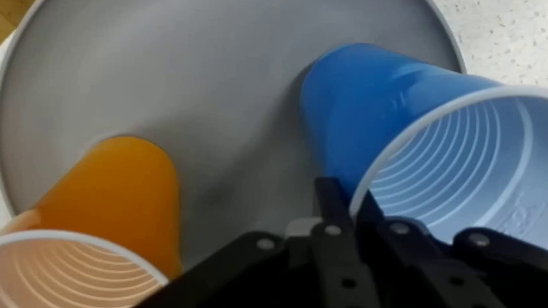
Question: How far back from the lens is the point at (428, 215)?
Answer: 21.9 centimetres

Question: For the point at (490, 31) and the point at (352, 130), whose distance to the camera is larger?
Answer: the point at (490, 31)

Question: How far away from the viewer does the point at (0, 168) sit?
Answer: 25.1 centimetres

Question: Let me know the depth of the point at (299, 153).
Answer: 28.6 centimetres

Question: What depth does the camera see the point at (536, 175) at?
Answer: 18.6 centimetres

Question: Where along the depth axis is the point at (357, 12), counting from the camera?
Answer: 25.2 centimetres

